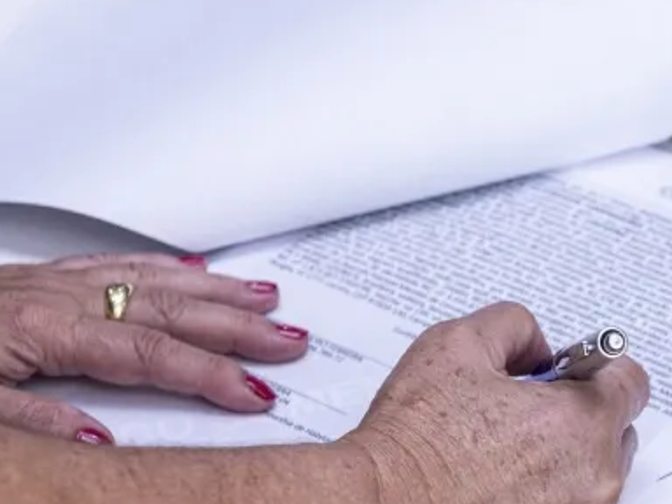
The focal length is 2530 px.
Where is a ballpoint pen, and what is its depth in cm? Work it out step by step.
Position in the image: (583, 357)
Edge pixels: (522, 378), (627, 338)
Apparent size = √((627 − 522)² + (378 − 338)²) = 112 px
Actual size ≈ 4.0 cm
Distance = focal length × actual size ÷ apparent size = 2530 × 4.0 ÷ 112 = 90.4 cm
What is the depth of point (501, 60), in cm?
107.1
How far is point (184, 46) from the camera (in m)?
1.053
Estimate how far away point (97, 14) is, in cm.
107.1
